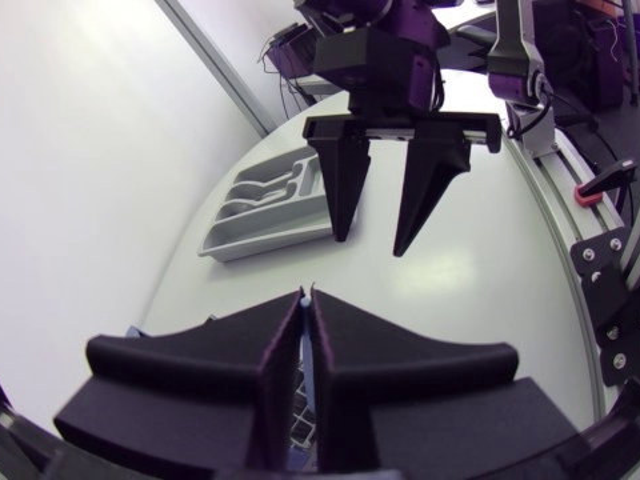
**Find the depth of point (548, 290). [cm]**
Around 27.3 cm.

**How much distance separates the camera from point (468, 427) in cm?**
It's about 3.3 cm away.

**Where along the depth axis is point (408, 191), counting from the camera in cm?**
18.3 cm.

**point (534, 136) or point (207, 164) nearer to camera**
Point (534, 136) is closest.

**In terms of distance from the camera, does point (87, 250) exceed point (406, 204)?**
Yes

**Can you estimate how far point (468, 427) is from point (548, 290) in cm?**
Looks like 34.3 cm.

